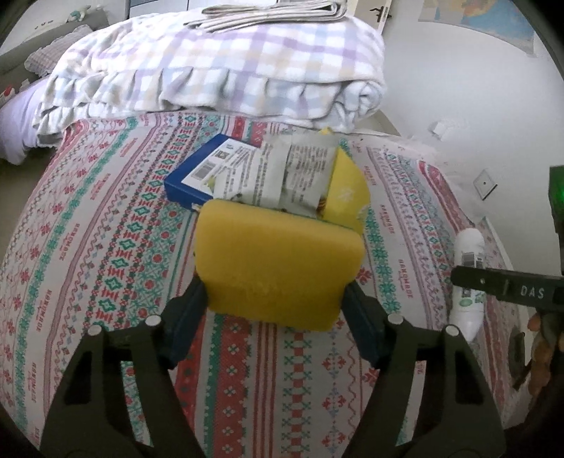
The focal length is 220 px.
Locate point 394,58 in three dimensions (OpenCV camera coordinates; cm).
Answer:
(85.9, -116.0, 103.1)

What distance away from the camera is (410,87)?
922 millimetres

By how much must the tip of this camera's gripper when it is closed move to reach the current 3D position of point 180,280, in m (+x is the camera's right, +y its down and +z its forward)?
(-0.065, 0.006, 0.007)

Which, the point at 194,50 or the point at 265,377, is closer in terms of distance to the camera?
the point at 265,377

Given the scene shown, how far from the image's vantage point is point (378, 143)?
0.319 meters

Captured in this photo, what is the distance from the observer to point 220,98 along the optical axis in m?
0.214

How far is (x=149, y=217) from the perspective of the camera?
0.533 feet

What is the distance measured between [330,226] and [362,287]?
88 millimetres

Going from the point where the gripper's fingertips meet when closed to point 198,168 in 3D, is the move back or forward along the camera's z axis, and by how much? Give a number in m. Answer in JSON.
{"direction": "forward", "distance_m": 0.044}

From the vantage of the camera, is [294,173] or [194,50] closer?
[294,173]

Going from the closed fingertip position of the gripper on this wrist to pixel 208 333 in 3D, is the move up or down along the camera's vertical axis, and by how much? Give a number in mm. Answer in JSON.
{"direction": "down", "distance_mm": 35}

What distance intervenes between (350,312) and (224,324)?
0.079 metres

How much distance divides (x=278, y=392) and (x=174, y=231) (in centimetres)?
13.9

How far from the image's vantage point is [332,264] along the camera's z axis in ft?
0.322

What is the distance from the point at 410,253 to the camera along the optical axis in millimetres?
188

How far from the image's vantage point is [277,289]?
0.344 ft

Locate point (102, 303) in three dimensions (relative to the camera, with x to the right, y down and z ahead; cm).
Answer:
(-12.2, 5.8, 11.0)

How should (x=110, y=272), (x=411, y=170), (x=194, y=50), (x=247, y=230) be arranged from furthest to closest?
(x=411, y=170)
(x=194, y=50)
(x=110, y=272)
(x=247, y=230)

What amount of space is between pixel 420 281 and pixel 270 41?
31.0 centimetres

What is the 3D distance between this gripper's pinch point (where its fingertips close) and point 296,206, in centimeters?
4.6

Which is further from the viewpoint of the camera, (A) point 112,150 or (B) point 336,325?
(A) point 112,150

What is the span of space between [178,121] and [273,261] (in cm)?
25.2

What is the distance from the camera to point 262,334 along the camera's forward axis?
0.125 m

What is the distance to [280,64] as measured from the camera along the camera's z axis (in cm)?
20.5

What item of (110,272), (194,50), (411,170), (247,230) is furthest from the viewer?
(411,170)

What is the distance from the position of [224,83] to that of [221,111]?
4.0cm

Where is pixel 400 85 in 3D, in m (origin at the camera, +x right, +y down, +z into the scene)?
(0.815, -0.879, 1.011)
